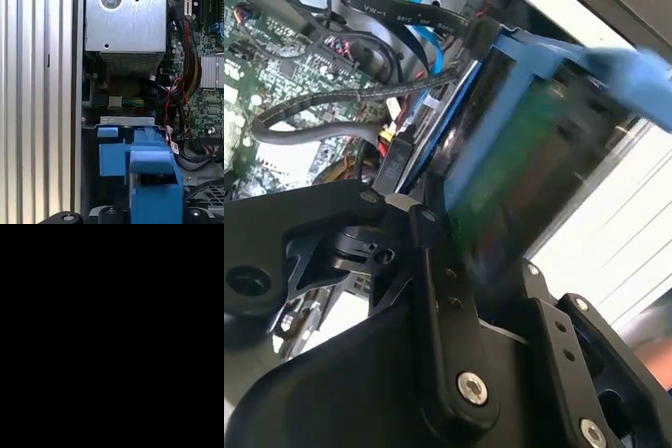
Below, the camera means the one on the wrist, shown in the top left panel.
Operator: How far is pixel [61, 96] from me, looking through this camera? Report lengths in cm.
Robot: It's about 36.6 cm away.
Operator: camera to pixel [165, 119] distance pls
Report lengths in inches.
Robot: 11.5 in or so.
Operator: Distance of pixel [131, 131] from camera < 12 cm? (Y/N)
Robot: N
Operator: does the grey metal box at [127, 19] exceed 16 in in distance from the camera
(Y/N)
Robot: N
